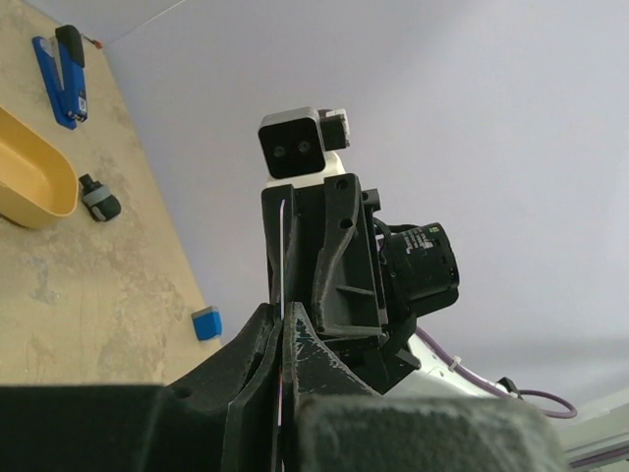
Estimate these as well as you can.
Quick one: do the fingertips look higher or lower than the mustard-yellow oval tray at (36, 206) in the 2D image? lower
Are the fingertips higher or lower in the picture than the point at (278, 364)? higher
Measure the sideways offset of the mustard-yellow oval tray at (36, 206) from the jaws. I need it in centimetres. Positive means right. -27.3
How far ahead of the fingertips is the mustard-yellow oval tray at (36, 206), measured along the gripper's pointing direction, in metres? 0.241
